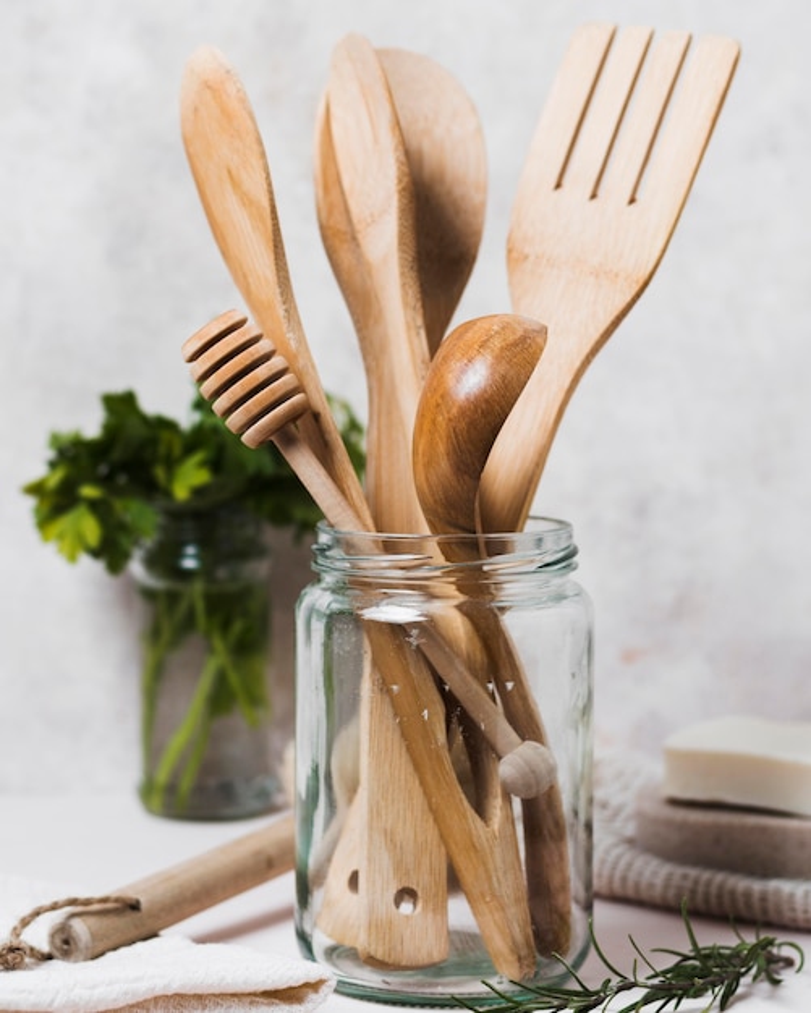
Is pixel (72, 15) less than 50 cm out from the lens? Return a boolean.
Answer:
False
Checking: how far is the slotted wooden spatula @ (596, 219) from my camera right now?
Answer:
72.6 cm
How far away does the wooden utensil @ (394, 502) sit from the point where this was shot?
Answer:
71.8 cm
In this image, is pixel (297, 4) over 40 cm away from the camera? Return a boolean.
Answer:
True
